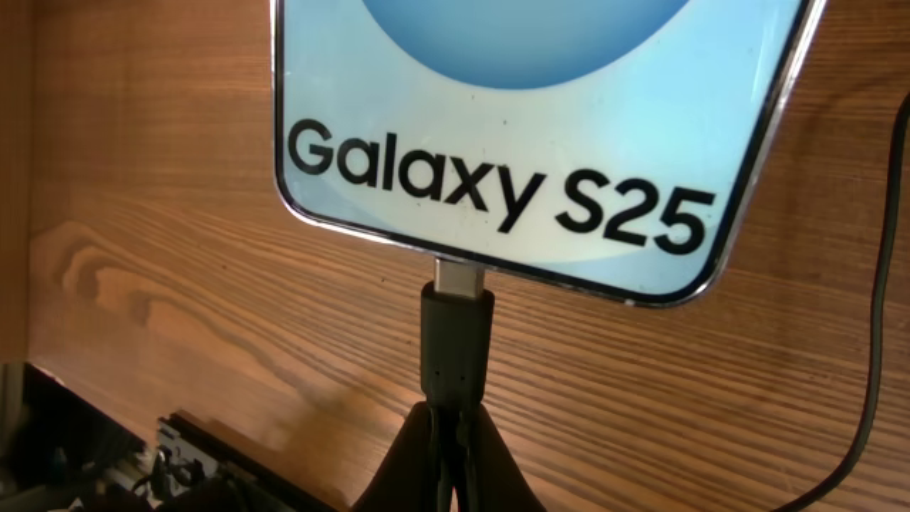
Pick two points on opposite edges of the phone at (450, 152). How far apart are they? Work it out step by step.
Actual size ≈ 7.2 cm
Edge pixels: (276, 152), (767, 152)
Size in pixels = 767 − 276 = 491 px
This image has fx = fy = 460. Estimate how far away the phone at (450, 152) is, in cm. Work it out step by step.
Depth = focal length × actual size ÷ size in pixels = 460 × 7.2 ÷ 491 = 6.7 cm
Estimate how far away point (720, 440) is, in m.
0.257
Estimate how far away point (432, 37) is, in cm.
6.5
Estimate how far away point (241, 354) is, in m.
0.459
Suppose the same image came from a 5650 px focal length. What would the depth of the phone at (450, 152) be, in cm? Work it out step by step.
Depth = focal length × actual size ÷ size in pixels = 5650 × 7.2 ÷ 491 = 82.9 cm
